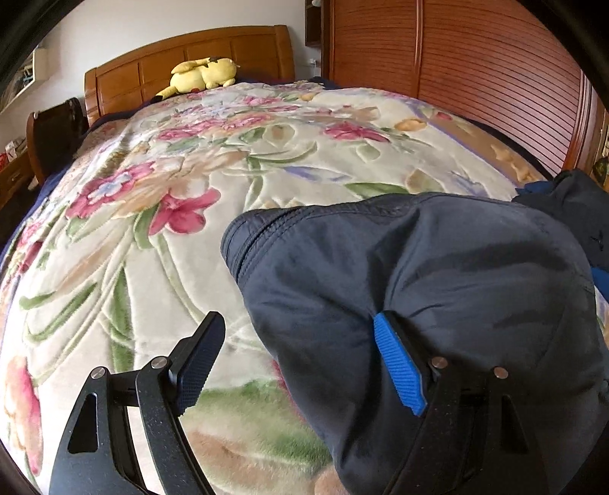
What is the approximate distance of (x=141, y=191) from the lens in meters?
0.31

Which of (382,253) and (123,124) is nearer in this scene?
(382,253)

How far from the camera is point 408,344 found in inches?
3.16

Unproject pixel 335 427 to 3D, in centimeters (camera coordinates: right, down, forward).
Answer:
(1.7, 7.9, 8.7)

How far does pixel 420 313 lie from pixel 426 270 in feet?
0.08

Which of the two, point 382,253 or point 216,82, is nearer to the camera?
point 382,253

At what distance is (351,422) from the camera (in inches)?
3.35

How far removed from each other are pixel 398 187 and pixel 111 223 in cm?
40.2

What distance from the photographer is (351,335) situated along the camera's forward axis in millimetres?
112

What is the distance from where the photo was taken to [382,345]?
9.8 cm

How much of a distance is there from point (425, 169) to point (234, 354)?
0.37 metres

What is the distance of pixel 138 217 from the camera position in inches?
10.20

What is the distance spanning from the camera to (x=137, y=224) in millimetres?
248

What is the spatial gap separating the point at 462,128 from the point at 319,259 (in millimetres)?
574

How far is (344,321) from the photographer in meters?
0.12

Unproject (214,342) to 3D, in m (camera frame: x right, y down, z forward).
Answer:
(-0.036, 0.037, 0.094)

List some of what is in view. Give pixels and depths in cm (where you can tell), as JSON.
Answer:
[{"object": "headboard", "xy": [183, 57]}, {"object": "floral blanket", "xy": [152, 267], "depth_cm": 20.2}]

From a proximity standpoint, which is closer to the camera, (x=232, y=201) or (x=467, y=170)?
(x=232, y=201)
